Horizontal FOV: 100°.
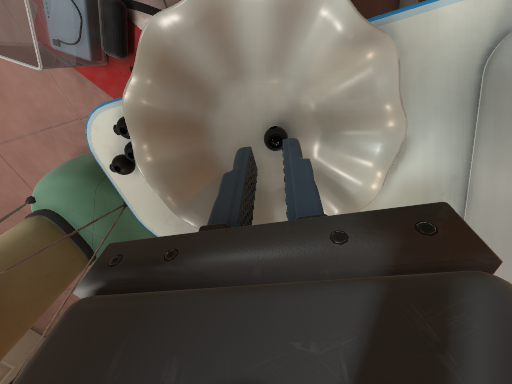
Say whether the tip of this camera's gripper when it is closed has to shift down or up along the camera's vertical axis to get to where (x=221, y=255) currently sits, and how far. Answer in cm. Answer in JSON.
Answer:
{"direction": "down", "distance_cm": 4.4}

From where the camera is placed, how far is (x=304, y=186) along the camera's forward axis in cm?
9.8

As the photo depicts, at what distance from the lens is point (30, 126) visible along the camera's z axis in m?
0.872

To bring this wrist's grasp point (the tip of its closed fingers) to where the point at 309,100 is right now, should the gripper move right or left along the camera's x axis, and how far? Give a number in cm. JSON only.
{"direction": "right", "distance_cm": 2.8}

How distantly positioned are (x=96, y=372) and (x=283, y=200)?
15.6cm

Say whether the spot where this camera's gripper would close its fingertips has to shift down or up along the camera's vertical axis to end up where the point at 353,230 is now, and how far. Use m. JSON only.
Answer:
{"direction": "down", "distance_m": 0.036}

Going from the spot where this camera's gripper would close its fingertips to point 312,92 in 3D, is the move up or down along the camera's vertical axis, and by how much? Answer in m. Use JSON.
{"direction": "up", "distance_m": 0.042}

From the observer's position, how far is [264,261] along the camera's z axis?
0.058 m

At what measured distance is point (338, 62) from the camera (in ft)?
0.402

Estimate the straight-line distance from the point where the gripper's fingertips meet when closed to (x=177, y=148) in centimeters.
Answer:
7.1

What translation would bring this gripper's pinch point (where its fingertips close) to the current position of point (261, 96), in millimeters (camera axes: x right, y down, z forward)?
(-5, -43, 4)

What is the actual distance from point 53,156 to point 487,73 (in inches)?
51.27

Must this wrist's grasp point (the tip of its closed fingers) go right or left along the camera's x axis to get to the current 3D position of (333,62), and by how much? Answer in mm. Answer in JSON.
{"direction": "right", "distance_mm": 35}

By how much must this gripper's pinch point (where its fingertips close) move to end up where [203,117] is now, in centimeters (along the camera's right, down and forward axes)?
(-4.9, -3.1, 1.3)

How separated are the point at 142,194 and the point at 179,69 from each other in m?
0.134

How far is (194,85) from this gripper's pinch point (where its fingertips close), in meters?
0.068

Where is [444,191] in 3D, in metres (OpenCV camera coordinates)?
(0.163, 0.000, 0.187)

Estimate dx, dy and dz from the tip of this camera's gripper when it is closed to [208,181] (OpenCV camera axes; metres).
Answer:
(-0.050, 0.016, 0.035)

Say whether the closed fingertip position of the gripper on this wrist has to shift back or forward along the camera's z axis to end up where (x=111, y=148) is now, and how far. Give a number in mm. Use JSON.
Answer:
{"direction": "forward", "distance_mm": 43}

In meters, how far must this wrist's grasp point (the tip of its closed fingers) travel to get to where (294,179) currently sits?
0.051
